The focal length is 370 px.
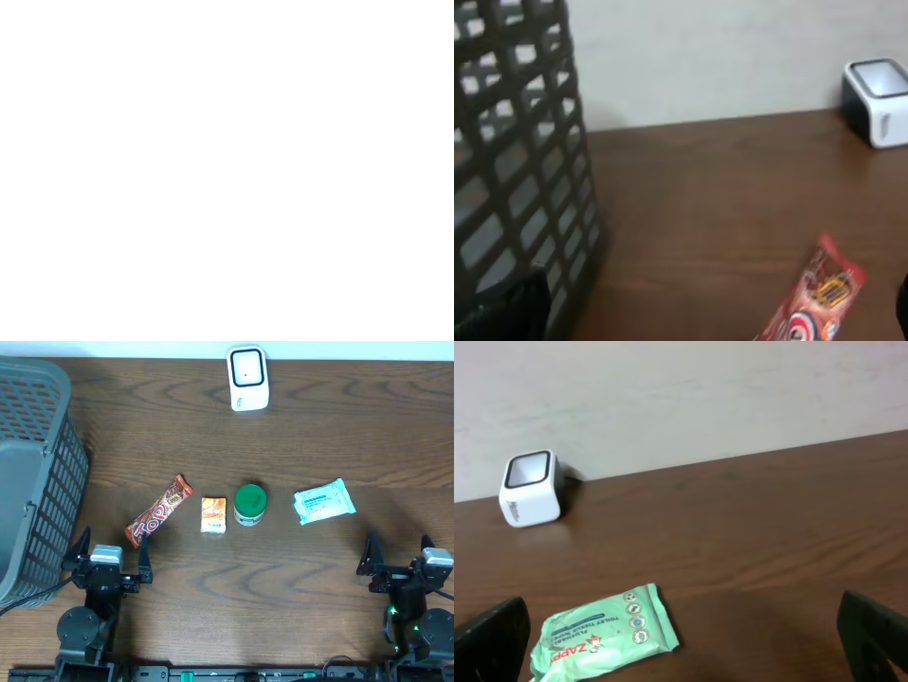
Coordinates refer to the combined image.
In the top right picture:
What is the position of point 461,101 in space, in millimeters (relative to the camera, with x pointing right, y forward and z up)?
(-93, 167, 30)

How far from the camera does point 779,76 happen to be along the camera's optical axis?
22.31 inches

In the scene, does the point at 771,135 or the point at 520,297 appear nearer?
the point at 520,297

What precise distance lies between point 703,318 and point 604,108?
41.3 centimetres

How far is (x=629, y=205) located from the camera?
1.445 ft

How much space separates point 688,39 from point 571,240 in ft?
1.222

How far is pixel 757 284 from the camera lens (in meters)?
0.311

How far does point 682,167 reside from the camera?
1.618 ft

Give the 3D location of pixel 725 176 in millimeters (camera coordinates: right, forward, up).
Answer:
(57, 461, -8)

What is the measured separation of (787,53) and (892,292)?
1.263ft

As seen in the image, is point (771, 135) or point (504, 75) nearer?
point (504, 75)

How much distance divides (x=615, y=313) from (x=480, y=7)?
23.9 cm

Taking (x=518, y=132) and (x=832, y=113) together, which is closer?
(x=518, y=132)

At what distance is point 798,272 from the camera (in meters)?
0.315

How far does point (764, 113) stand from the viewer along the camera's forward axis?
60.0 cm

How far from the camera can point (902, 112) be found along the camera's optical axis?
43.3 cm

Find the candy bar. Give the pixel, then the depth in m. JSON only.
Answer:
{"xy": [809, 312], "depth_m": 0.257}

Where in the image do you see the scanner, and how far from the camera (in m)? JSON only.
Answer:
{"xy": [885, 102], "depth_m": 0.438}

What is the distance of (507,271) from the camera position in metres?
0.207
